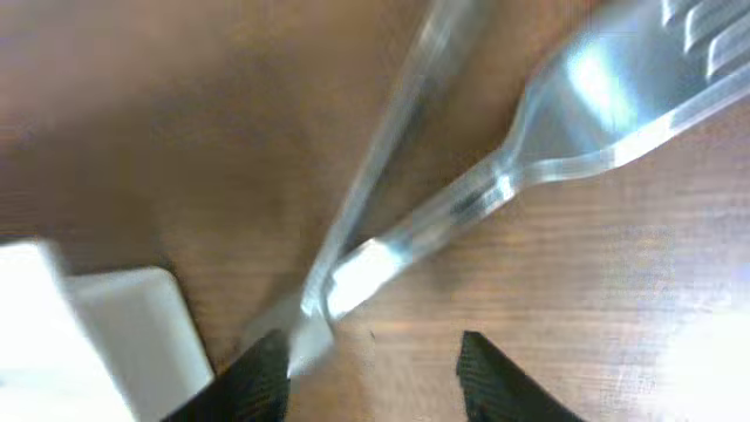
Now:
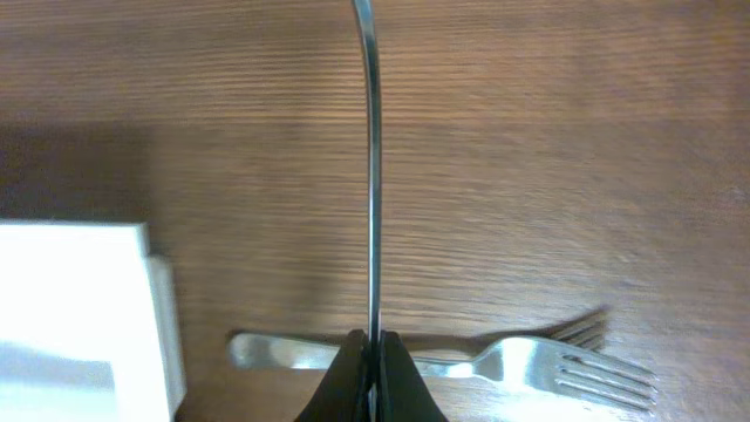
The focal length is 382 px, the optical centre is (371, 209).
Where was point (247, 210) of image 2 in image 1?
[236, 192]
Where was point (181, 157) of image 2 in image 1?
[151, 140]
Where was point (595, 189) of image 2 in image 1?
out of view
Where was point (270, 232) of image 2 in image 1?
[269, 217]
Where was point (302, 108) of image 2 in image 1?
[260, 21]
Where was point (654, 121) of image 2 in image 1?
out of view
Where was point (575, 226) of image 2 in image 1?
out of view
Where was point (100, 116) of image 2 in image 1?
[69, 114]
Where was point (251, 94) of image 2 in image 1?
[195, 26]
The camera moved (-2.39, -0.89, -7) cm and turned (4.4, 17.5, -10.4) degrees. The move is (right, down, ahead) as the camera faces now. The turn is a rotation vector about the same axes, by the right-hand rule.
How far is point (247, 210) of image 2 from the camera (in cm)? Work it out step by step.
In image 1: (236, 192)
Lens distortion: small
Without the rotation = (236, 192) rotated by (-4.4, -17.5, 10.4) degrees = (89, 181)
Shift in x = 89 − 247 = -158 px
Pixels from centre = 89 − 371 = -282 px
Depth = (focal length × move right − pixels from centre × move ahead) / shift = (382 × (-2.39) − (-282) × (-7)) / (-158) = (-912.98 − 1974) / (-158) = -2886.98 / (-158) = 18.3 cm
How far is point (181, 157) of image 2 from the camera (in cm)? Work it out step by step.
In image 1: (151, 140)
Lens distortion: small
Without the rotation = (151, 140) rotated by (-4.4, -17.5, 10.4) degrees = (-18, 95)
Shift in x = -18 − 181 = -199 px
Pixels from centre = -18 − 371 = -389 px
Depth = (focal length × move right − pixels from centre × move ahead) / shift = (382 × (-2.39) − (-389) × (-7)) / (-199) = (-912.98 − 2723) / (-199) = -3635.98 / (-199) = 18.3 cm
